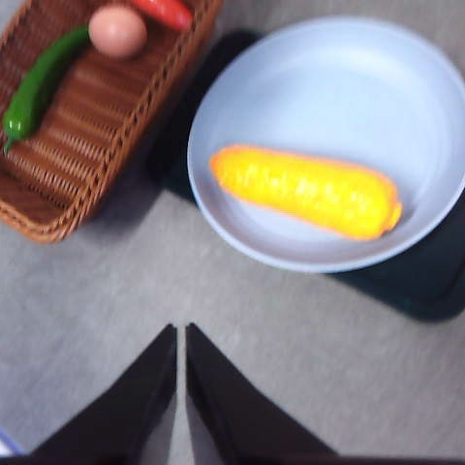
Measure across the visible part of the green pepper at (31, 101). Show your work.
Real size ≈ 13.7 cm
Opposite edges: (4, 148), (73, 29)
Size in the image = √((73 − 4)² + (148 − 29)²) = 138 px
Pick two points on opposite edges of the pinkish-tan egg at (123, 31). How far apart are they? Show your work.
Real size ≈ 5.3 cm
Opposite edges: (89, 31), (146, 31)
Size in the image = 146 − 89 = 57 px
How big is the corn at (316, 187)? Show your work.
Real size ≈ 13.6 cm
Opposite edges: (218, 152), (399, 217)
Size in the image = √((399 − 218)² + (217 − 152)²) = 192 px
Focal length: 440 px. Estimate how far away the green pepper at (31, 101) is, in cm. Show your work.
Distance from the camera = focal length × real size / size in the image = 440 × 13.7 / 138 = 43.7 cm
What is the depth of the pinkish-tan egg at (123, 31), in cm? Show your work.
Distance from the camera = focal length × real size / size in the image = 440 × 5.3 / 57 = 40.9 cm
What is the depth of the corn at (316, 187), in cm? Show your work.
Distance from the camera = focal length × real size / size in the image = 440 × 13.6 / 192 = 31.2 cm
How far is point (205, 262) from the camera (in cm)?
35.3
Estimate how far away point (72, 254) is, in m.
0.396
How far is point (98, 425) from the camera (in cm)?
7.2
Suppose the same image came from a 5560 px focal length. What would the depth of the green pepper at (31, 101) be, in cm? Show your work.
Distance from the camera = focal length × real size / size in the image = 5560 × 13.7 / 138 = 552.0 cm
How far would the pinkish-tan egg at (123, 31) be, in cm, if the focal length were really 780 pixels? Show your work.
Distance from the camera = focal length × real size / size in the image = 780 × 5.3 / 57 = 72.5 cm
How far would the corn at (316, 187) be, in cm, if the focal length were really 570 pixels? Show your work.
Distance from the camera = focal length × real size / size in the image = 570 × 13.6 / 192 = 40.4 cm
